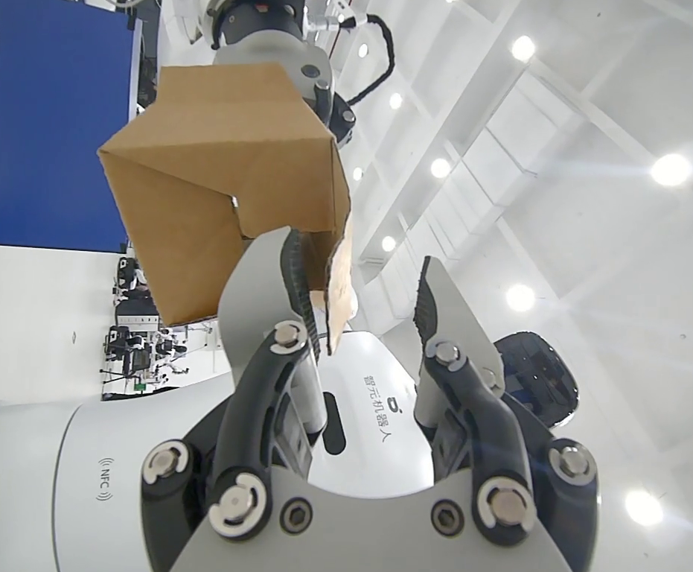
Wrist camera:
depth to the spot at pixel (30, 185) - 90.6 cm
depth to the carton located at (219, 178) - 13.0 cm
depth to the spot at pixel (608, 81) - 403.9 cm
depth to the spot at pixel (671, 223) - 367.8 cm
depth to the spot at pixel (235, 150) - 12.7 cm
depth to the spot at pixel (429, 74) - 562.2 cm
